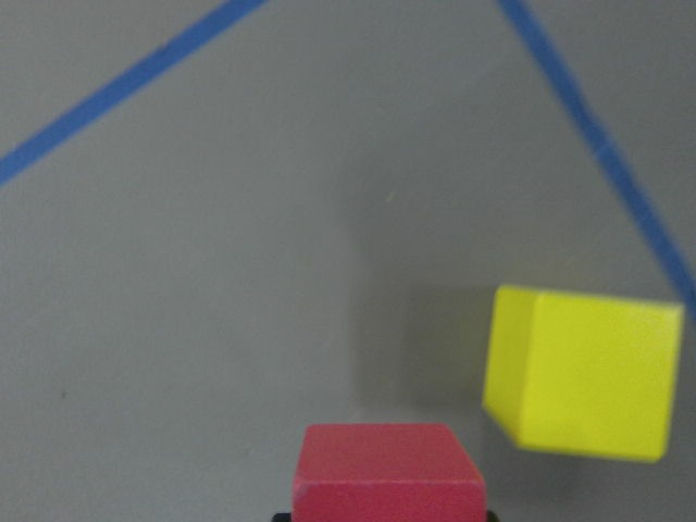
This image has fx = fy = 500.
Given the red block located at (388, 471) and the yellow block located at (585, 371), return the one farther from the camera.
The yellow block is the more distant one.
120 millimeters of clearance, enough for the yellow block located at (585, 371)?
yes
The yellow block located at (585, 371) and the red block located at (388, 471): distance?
About 3.0 inches, straight-line.
